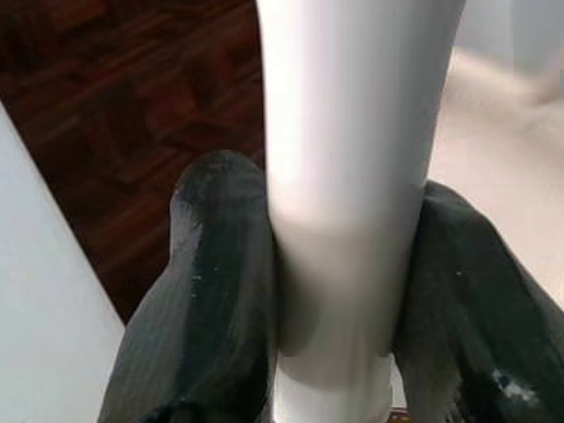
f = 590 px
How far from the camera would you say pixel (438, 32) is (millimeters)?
61 millimeters
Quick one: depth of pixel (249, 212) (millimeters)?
78 millimeters
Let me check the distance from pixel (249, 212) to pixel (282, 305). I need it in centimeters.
1.5 centimeters
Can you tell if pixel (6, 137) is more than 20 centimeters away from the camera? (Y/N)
Y
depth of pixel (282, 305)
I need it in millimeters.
84 millimeters
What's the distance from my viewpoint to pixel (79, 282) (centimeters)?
55.2 centimeters
